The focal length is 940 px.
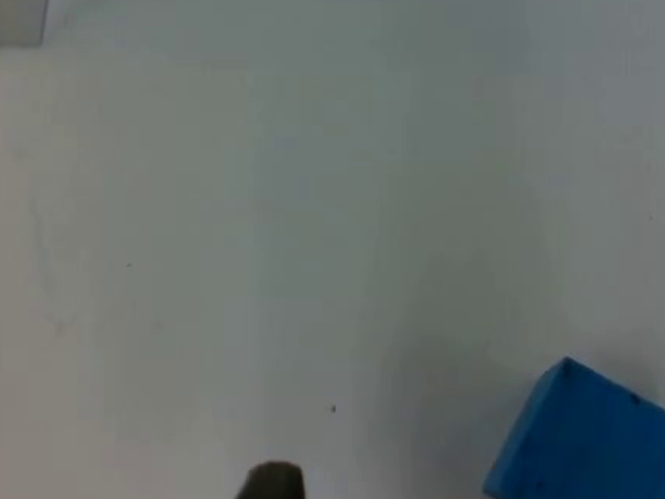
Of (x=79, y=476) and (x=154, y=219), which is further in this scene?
(x=154, y=219)

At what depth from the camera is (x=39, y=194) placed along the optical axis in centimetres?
39.1

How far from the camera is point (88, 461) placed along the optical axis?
0.36 m

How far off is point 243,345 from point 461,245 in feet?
0.31

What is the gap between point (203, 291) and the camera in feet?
1.23

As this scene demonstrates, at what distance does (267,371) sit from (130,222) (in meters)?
0.09

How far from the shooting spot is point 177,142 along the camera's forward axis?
395 millimetres

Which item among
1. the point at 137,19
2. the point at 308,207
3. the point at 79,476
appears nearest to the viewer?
the point at 79,476

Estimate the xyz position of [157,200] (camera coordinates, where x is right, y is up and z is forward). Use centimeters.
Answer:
(-7.2, 2.0, 38.7)

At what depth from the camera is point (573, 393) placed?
1.001ft

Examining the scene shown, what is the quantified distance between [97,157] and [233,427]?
5.00 inches

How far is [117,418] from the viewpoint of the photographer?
36.2 cm

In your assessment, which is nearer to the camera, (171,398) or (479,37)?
(171,398)

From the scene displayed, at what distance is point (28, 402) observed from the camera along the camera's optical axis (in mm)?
365

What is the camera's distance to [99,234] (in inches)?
15.13

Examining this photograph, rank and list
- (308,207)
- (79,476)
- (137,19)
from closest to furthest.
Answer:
(79,476) < (308,207) < (137,19)

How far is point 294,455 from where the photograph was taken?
354 mm

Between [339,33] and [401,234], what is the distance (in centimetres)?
9.5

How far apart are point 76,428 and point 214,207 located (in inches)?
4.04

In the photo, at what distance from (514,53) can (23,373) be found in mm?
239

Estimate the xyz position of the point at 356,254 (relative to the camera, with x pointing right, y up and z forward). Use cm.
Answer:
(1.0, -0.2, 37.6)

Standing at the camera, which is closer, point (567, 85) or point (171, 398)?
point (171, 398)

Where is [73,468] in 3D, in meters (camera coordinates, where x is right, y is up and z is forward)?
(-0.098, -0.083, 0.357)
